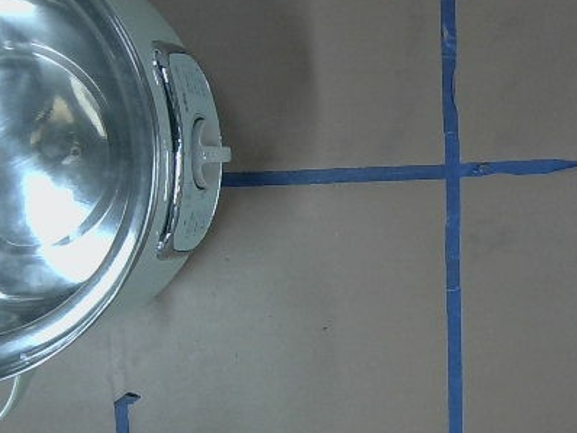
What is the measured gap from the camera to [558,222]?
45.3 cm

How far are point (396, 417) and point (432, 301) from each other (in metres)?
0.091

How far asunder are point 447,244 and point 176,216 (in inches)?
7.74

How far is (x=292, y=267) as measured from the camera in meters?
0.478

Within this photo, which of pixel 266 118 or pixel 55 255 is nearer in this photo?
pixel 55 255

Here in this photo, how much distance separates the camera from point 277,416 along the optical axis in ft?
1.606

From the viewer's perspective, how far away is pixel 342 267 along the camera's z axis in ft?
1.554

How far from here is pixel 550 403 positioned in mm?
465

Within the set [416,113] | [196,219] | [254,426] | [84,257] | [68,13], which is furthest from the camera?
[254,426]

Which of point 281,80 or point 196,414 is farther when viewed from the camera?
point 196,414

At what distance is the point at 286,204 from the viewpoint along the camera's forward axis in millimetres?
474

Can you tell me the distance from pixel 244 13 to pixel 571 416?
368 millimetres

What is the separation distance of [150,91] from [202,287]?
18.1cm

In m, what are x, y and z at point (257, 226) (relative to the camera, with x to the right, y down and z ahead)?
(-0.022, 0.007, 0.478)

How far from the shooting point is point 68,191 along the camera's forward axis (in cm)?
44.3

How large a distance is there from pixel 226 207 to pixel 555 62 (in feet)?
0.810

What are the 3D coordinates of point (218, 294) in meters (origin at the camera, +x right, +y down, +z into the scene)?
(-0.050, 0.056, 0.486)

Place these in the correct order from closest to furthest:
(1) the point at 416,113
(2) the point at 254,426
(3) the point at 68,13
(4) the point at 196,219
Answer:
(3) the point at 68,13 < (4) the point at 196,219 < (1) the point at 416,113 < (2) the point at 254,426

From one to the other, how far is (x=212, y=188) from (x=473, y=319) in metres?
0.206

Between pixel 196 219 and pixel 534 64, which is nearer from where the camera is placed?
pixel 196 219

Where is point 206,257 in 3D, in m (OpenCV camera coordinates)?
(-0.058, 0.029, 0.484)

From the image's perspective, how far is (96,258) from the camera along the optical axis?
1.396ft

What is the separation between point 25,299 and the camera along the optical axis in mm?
410
